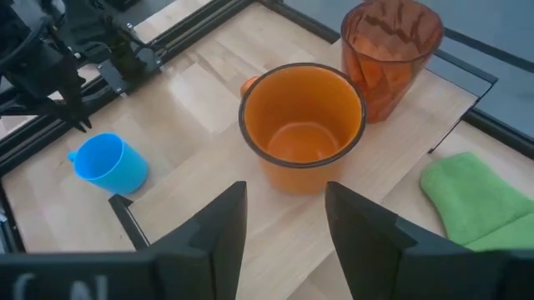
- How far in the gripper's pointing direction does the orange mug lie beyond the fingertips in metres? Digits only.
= 0.207
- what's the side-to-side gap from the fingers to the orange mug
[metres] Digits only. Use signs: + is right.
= 0.030
